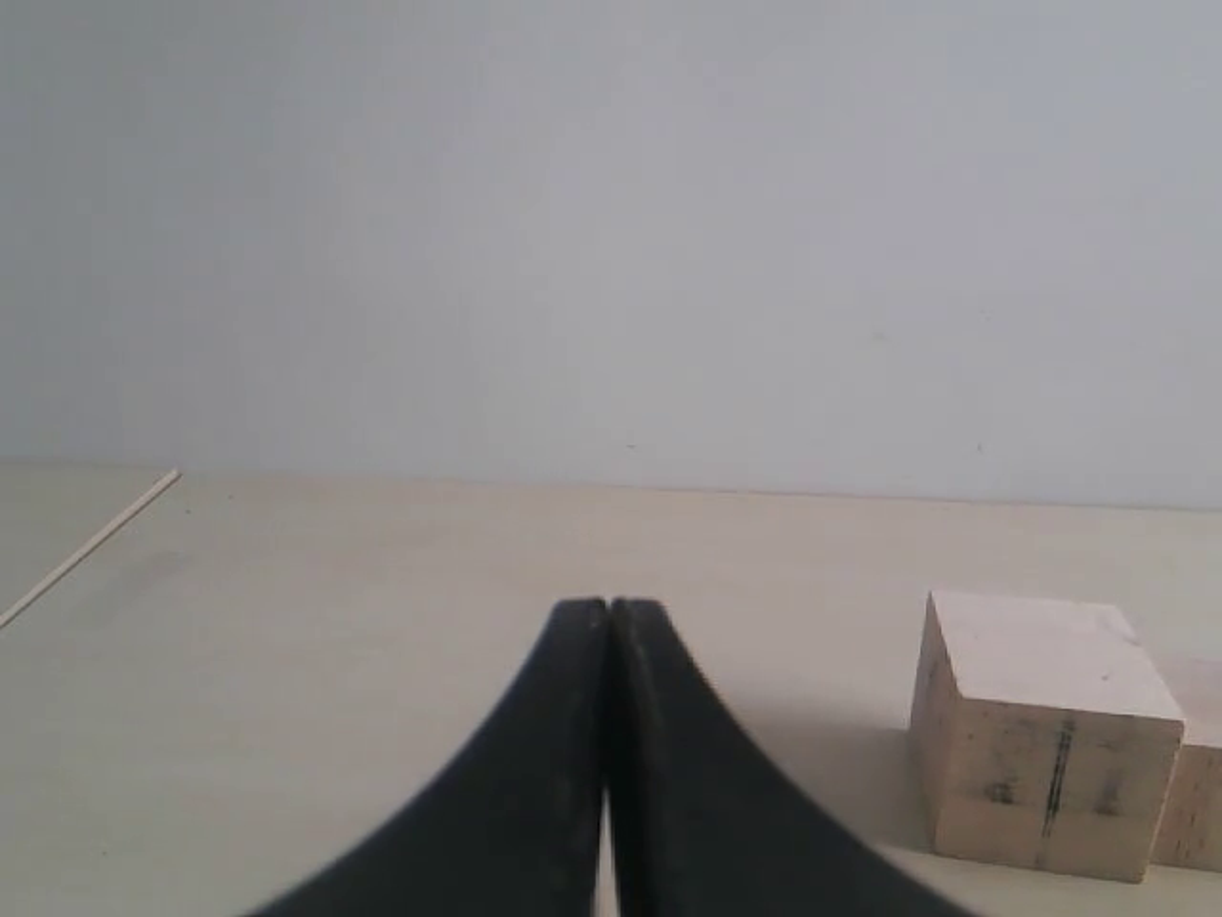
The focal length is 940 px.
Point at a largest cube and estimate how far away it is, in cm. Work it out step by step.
Location: (1037, 755)
Edge pixels: (912, 715), (1179, 753)
Span in the image = sqrt((1179 - 912)^2 + (753 - 715)^2) = 270 px
True span ≈ 10.6 cm
Distance from the camera = focal length * true span / span in the image = 940 * 10.6 / 270 = 36.9 cm
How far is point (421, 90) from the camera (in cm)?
61.4
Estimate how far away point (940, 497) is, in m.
0.69
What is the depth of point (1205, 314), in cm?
63.0
